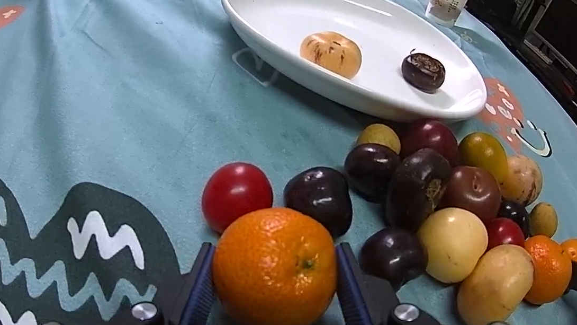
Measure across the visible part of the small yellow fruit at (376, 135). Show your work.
Actual size ≈ 2.4 cm
Endpoints: (360, 132), (399, 140)
Apparent size = √((399 − 360)² + (140 − 132)²) = 40 px
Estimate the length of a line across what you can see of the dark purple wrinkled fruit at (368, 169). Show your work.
Actual size ≈ 2.8 cm
Endpoints: (358, 193), (380, 144)
Apparent size = √((380 − 358)² + (193 − 144)²) = 54 px
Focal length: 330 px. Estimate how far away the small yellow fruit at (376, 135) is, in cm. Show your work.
Distance from the camera = focal length × actual size ÷ apparent size = 330 × 2.4 ÷ 40 = 19.8 cm
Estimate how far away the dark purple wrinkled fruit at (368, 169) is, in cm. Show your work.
Distance from the camera = focal length × actual size ÷ apparent size = 330 × 2.8 ÷ 54 = 17.1 cm
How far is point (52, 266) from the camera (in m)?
0.110
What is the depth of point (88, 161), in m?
0.148
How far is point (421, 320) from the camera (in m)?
0.070
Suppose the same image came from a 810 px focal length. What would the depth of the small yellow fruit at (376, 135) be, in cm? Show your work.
Distance from the camera = focal length × actual size ÷ apparent size = 810 × 2.4 ÷ 40 = 48.6 cm
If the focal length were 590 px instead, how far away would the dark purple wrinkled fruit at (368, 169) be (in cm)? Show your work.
Distance from the camera = focal length × actual size ÷ apparent size = 590 × 2.8 ÷ 54 = 30.6 cm
